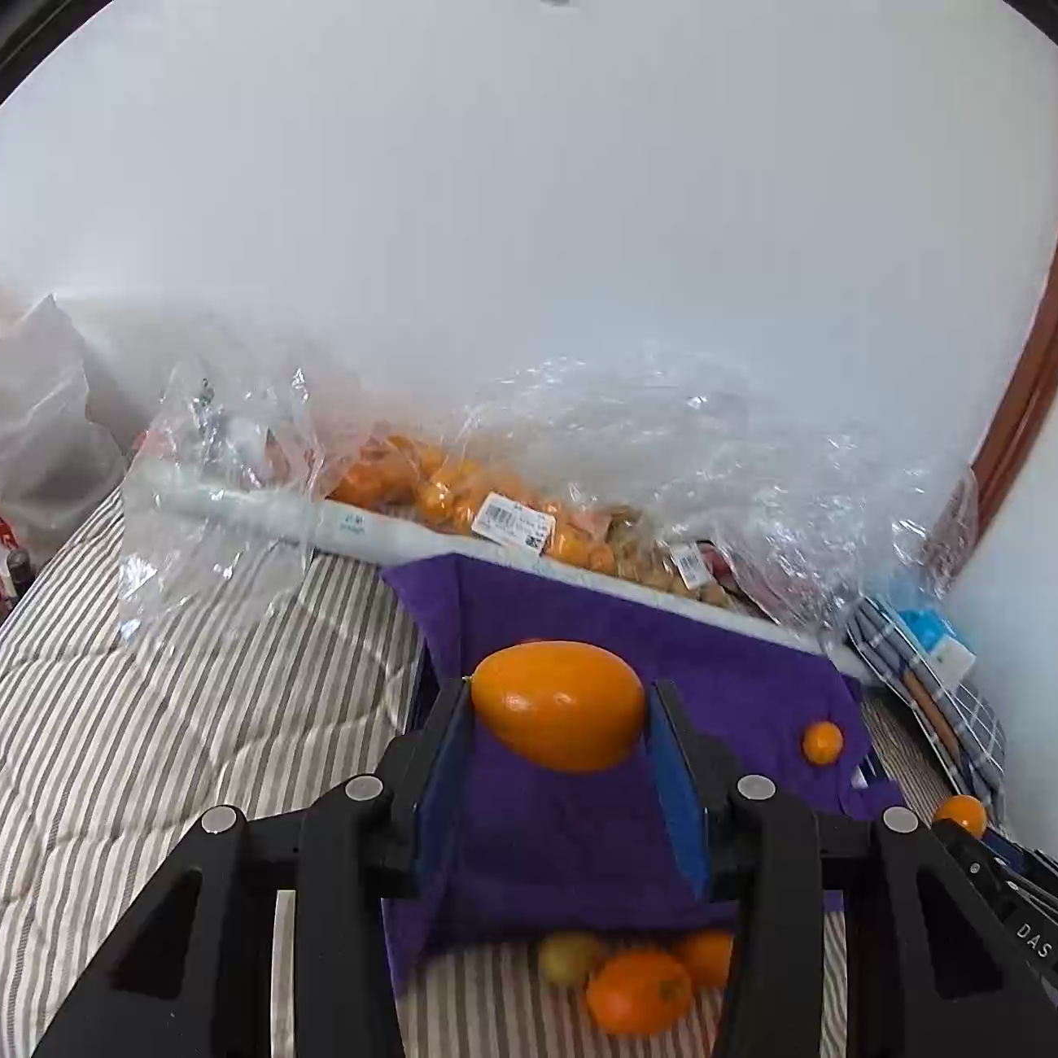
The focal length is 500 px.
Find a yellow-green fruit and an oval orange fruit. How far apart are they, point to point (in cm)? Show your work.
Yellow-green fruit: at (568, 956), depth ≈ 15.2 cm
Oval orange fruit: at (559, 703), depth ≈ 10.6 cm
Gap in the image plane ≈ 12.4 cm
Depth gap = 15.2 − 10.6 = 4.6 cm
Total distance = √(gap in the image plane² + depth gap²) = √(12.4² + 4.6²) = 13.2 cm
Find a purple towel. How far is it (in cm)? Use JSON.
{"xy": [550, 850], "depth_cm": 20.6}
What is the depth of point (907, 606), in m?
0.377
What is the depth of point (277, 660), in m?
0.236
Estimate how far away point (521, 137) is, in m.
0.297
